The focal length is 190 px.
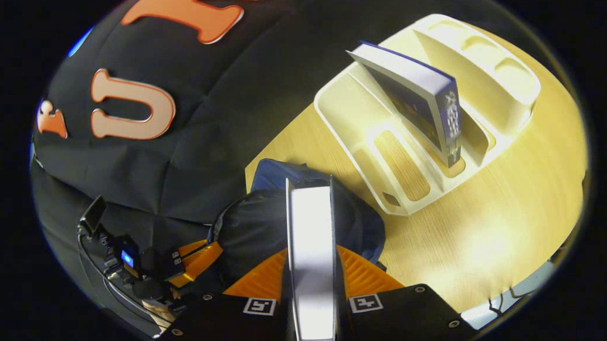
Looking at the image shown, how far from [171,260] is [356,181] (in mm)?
400

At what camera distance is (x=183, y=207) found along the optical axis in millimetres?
657

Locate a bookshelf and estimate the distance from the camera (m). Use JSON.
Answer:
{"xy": [374, 160], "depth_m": 0.380}

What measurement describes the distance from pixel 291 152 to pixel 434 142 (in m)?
0.446

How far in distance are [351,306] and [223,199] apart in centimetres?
86.7

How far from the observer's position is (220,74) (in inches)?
14.60

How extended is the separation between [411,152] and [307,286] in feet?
1.115

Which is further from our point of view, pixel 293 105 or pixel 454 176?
pixel 293 105

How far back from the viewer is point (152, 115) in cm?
38.1

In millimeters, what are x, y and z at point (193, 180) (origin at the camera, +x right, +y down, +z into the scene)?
(-467, 50, 698)

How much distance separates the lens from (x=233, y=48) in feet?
1.032

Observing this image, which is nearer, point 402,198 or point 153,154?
point 402,198

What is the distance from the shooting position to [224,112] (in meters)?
0.499

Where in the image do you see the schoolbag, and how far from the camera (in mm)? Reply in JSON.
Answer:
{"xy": [280, 174], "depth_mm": 444}

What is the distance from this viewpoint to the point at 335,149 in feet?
1.580

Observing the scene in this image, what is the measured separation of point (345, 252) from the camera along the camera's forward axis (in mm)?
125

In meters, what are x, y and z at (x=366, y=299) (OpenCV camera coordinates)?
(0.029, 0.068, 0.064)

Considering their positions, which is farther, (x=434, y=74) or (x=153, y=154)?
(x=153, y=154)

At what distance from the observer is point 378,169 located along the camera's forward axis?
367 millimetres
